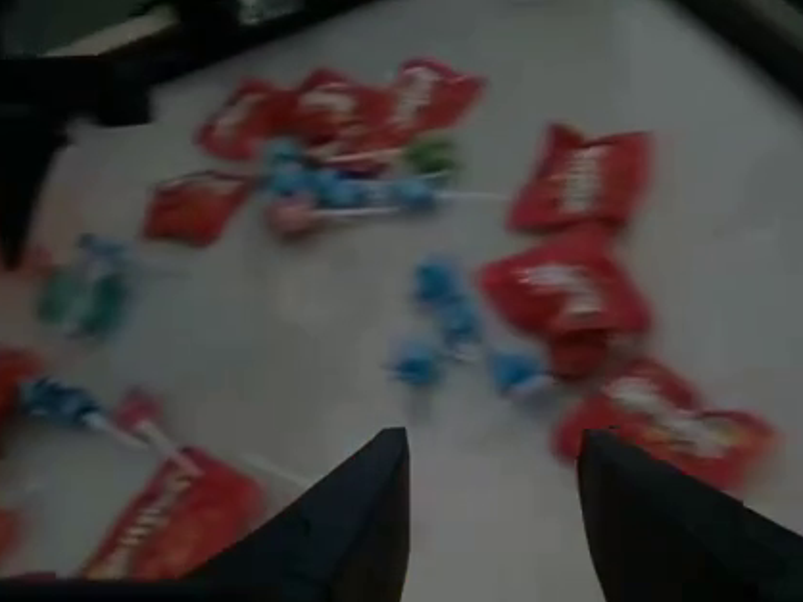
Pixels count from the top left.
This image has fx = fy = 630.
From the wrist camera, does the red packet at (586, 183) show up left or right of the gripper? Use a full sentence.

The lateral correction needed for the red packet at (586, 183) is to the right.

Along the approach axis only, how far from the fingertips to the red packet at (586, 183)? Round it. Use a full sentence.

Counting only the direction the gripper points, the red packet at (586, 183) is ahead of the jaw tips by 11 inches.

